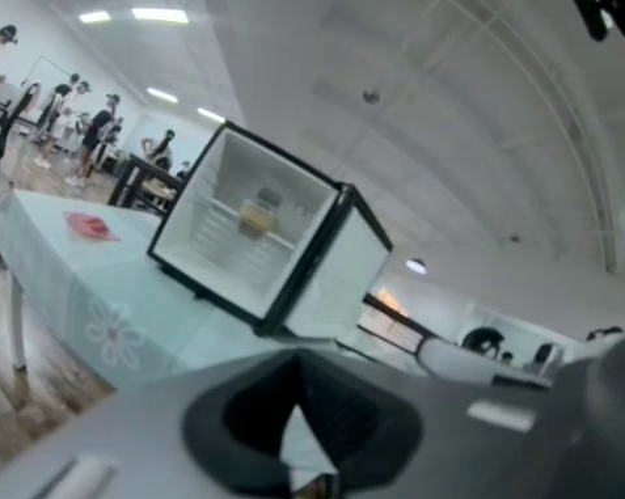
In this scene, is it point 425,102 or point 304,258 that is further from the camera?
point 425,102

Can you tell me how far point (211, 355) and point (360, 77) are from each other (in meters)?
3.161

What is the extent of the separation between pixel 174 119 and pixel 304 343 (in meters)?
6.016

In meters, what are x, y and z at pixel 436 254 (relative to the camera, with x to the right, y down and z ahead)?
(2.893, 0.117, 4.243)

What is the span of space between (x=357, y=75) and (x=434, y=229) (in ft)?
11.716

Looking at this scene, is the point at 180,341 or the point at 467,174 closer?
the point at 180,341

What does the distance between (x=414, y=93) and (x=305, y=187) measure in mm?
2549

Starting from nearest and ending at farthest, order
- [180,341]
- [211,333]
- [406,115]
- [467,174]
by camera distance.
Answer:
[180,341], [211,333], [406,115], [467,174]

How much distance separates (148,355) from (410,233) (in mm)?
4698

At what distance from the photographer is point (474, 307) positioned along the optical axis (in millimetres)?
4296

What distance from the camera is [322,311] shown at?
1.885ft

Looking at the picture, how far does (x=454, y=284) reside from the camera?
13.947 feet

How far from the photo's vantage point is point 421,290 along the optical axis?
425.9 cm

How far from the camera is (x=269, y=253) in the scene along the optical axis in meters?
0.716

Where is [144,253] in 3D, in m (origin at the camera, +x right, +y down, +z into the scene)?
(-0.534, 0.012, 0.505)

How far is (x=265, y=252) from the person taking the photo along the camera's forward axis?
0.714 meters

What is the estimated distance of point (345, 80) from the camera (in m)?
2.261

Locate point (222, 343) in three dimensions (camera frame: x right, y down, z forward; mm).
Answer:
(-195, 208, 380)

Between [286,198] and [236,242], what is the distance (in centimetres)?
24.9

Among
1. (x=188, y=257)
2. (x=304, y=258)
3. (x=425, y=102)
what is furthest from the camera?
(x=425, y=102)

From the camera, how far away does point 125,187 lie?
40.00 inches

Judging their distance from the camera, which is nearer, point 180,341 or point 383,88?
point 180,341

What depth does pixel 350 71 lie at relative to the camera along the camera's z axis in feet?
6.829
